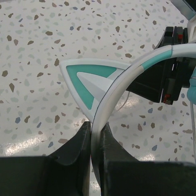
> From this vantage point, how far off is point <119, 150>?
79 millimeters
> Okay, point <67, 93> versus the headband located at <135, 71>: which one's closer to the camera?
The headband located at <135, 71>
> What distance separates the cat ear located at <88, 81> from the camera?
118 millimeters
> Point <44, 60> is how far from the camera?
463 millimeters
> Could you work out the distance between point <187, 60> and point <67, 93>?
321 millimeters
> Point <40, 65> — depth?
457 millimeters
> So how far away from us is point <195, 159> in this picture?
417 millimeters
